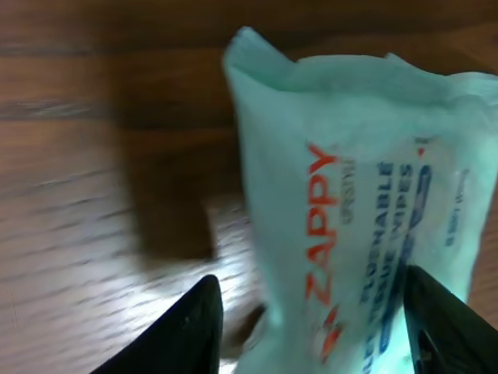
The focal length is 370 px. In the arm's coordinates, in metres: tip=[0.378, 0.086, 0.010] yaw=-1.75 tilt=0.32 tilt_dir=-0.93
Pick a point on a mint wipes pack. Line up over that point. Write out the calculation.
Mint wipes pack: at (372, 136)
Going straight down, the gripper lands at: (303, 303)
Error right in the image: about 0.018 m
Error up in the image: about 0.043 m
Image right, in the arm's axes = (cos(yaw), sin(yaw)) = (cos(-1.75), sin(-1.75)) = (-0.178, -0.984)
Image up, in the arm's axes = (-sin(yaw), cos(yaw)) = (0.984, -0.178)
Move = error right * image right + error up * image up = 0.018 * (-0.178, -0.984) + 0.043 * (0.984, -0.178) = (0.039, -0.025) m
Goal = tip + move = (0.378, 0.086) + (0.039, -0.025) = (0.417, 0.061) m
Distance to move = sqrt(0.039^2 + (-0.025)^2) = 0.046 m
Lined up to begin with (within 0.02 m)? 0.046 >= 0.02, so no
